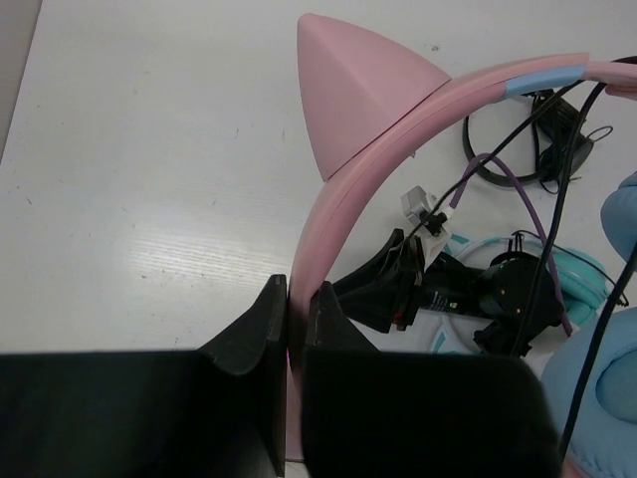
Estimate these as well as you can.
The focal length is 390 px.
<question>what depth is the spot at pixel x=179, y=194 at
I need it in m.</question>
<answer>Approx. 0.525 m</answer>
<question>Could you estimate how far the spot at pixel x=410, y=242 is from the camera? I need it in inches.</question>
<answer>Approx. 16.8 in</answer>
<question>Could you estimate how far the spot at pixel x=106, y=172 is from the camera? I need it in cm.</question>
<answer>Approx. 52.3 cm</answer>
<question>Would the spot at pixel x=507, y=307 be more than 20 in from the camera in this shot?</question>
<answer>No</answer>
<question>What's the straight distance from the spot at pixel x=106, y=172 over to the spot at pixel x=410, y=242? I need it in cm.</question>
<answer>Approx. 40.8 cm</answer>
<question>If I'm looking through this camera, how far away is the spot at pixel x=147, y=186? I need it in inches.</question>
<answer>Approx. 20.6 in</answer>
